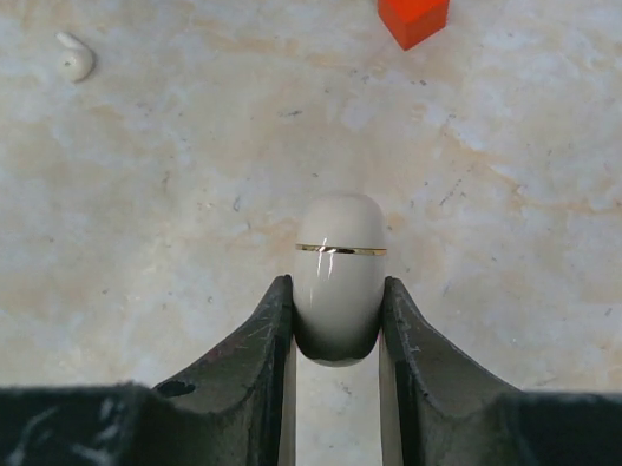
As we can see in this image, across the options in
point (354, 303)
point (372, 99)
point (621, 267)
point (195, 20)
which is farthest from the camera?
point (195, 20)

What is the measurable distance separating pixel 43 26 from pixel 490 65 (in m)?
0.238

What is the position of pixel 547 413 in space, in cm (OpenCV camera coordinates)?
(1.6, 1.2, 3.4)

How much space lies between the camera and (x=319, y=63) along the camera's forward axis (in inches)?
10.03

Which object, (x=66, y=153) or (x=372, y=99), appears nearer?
(x=372, y=99)

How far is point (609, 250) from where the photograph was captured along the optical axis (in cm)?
21.7

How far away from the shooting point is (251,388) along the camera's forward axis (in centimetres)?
7.5

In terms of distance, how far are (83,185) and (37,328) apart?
0.072 meters

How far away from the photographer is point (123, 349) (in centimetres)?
24.9

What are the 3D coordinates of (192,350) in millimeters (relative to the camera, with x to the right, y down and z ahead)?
(-54, 55, 244)

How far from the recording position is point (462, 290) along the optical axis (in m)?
0.226

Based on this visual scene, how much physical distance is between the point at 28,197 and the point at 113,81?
7.3 centimetres

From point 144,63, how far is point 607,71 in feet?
0.761

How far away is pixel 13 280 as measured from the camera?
0.265 m

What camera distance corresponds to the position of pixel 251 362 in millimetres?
87

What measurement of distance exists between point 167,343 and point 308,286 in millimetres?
149

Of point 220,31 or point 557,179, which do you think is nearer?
point 557,179

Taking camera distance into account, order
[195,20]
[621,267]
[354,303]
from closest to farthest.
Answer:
[354,303]
[621,267]
[195,20]

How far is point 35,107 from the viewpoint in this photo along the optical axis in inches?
10.95

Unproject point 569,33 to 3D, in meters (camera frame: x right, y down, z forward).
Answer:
(0.126, -0.097, 0.235)

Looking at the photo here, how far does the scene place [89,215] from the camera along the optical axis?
10.37 inches

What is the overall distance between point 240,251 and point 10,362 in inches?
4.84

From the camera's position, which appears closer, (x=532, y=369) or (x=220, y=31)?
(x=532, y=369)
